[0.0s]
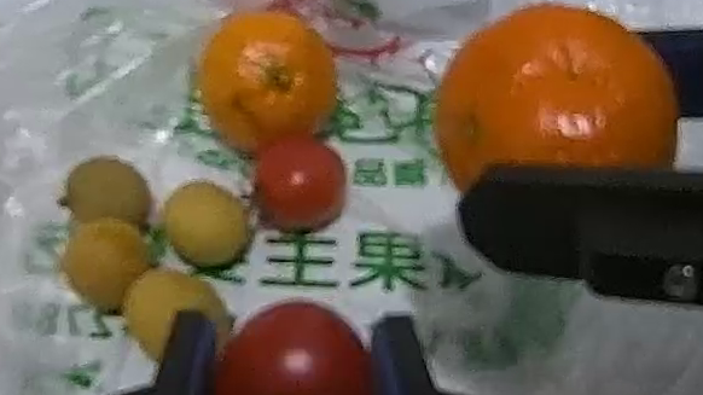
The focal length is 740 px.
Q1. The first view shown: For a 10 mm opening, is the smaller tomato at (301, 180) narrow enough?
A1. no

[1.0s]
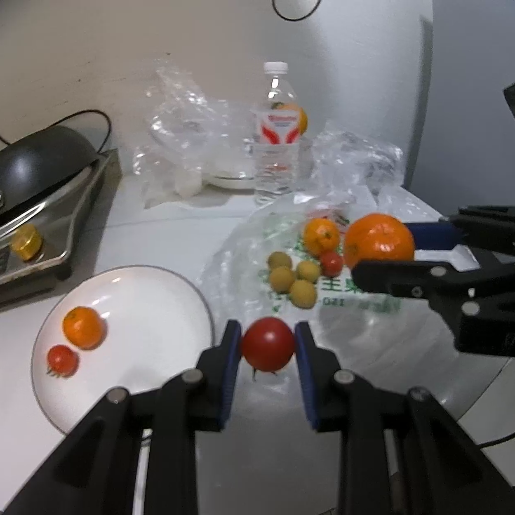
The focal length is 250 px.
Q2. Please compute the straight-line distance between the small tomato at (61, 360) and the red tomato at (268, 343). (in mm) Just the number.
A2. 183

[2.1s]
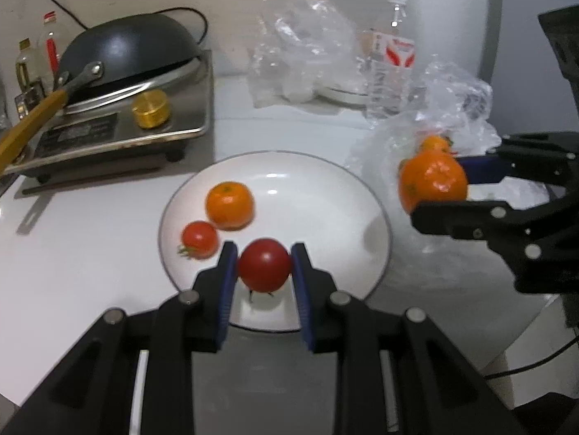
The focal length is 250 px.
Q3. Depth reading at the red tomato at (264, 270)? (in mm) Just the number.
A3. 107

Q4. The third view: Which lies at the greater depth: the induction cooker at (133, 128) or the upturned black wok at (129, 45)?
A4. upturned black wok

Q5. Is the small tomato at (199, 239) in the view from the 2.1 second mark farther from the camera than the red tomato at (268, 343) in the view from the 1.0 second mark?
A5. yes

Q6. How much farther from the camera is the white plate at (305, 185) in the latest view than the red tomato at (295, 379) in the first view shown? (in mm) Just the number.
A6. 133

